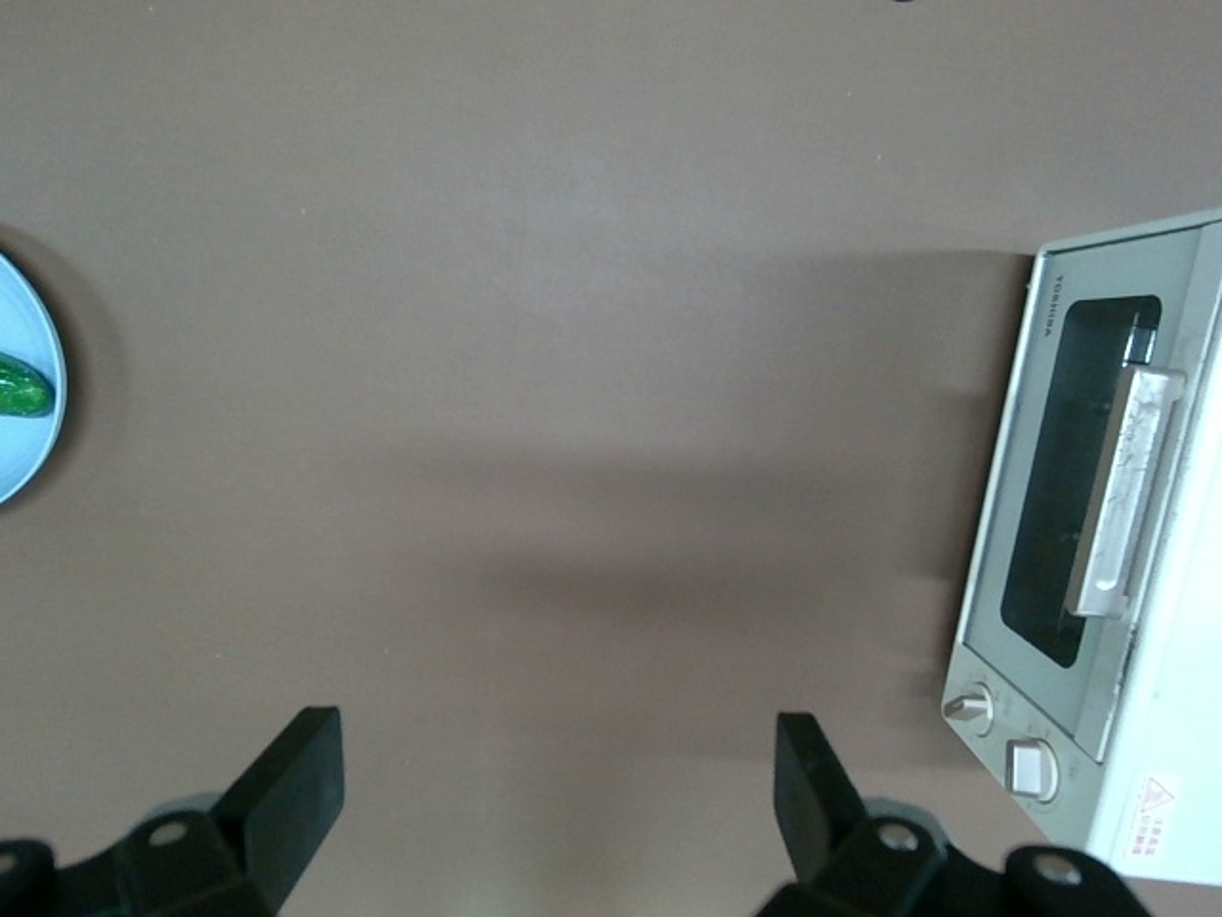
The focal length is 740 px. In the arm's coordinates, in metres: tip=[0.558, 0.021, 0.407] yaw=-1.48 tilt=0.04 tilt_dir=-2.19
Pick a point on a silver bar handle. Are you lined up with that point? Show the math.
Silver bar handle: pixel (1096, 593)
Going straight down, the gripper lands at: (592, 446)
Error right in the image ≈ 0.271 m
Error up in the image ≈ -0.061 m
Image right, in the arm's axes = (cos(yaw), sin(yaw)) = (cos(-1.48), sin(-1.48)) = (0.091, -0.996)
Image up, in the arm's axes = (-sin(yaw), cos(yaw)) = (0.996, 0.091)
Move = error right × image right + error up × image up = 0.271 × (0.091, -0.996) + (-0.061) × (0.996, 0.091) = (-0.036, -0.275) m
New position = tip + move = (0.558, 0.021) + (-0.036, -0.275) = (0.522, -0.254) m
Length of the move = √((-0.036)² + (-0.275)²) = 0.277 m
Lined up (within 0.02 m)? 0.277 ≥ 0.02, so no
